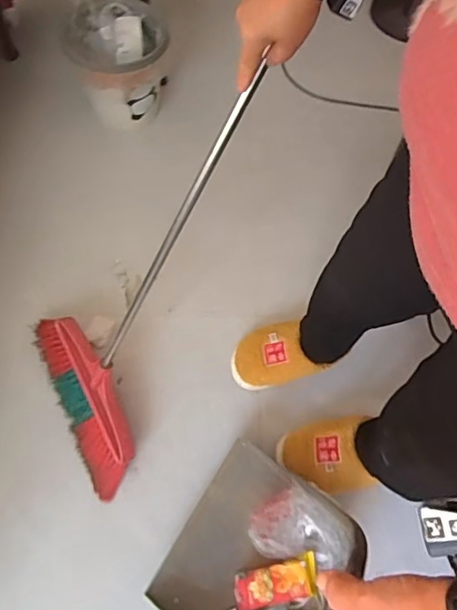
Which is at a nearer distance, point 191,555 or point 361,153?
point 191,555

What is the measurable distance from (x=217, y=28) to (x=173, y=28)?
219 millimetres

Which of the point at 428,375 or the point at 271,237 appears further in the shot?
the point at 271,237

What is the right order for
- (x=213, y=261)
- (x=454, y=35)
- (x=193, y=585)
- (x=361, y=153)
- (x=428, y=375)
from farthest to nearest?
(x=361, y=153), (x=213, y=261), (x=193, y=585), (x=428, y=375), (x=454, y=35)

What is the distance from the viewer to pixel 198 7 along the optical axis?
1.76 metres

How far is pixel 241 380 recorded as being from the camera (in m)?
1.09

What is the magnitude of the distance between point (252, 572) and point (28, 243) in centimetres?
94.5

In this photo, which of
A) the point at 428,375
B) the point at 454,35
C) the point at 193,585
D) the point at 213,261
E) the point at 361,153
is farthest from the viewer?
the point at 361,153

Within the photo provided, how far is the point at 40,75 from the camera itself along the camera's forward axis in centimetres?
155.8

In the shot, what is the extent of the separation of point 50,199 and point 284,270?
70.2 centimetres

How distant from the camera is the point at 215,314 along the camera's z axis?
1171 millimetres

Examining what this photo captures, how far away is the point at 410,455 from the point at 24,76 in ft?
5.05

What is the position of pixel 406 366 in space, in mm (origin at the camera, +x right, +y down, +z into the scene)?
(395, 127, 1140)

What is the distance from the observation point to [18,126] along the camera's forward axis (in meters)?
1.36

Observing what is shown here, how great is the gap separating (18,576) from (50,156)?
3.294 ft

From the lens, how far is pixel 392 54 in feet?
5.53

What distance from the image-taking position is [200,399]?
115.9cm

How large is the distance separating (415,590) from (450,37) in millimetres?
368

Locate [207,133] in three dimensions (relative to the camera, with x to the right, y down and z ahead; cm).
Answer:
(-6.7, -55.0, 151.9)

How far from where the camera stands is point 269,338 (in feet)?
3.65

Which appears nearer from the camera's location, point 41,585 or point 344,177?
point 41,585

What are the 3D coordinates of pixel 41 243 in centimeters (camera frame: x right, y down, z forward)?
(-51.3, -17.8, 136.9)

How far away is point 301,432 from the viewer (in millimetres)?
1071
